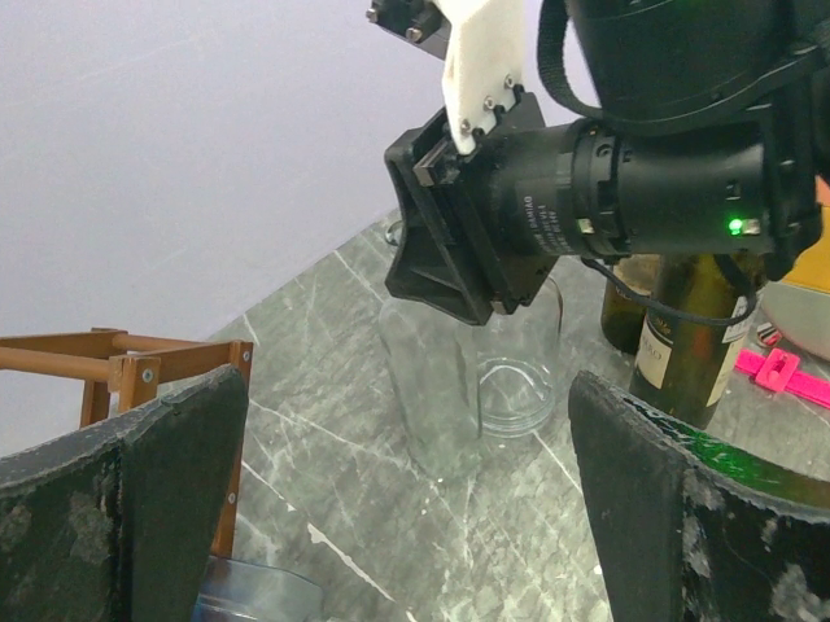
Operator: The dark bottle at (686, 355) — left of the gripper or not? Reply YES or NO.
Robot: NO
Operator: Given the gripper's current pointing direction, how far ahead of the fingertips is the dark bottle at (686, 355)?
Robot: Still 163 mm.
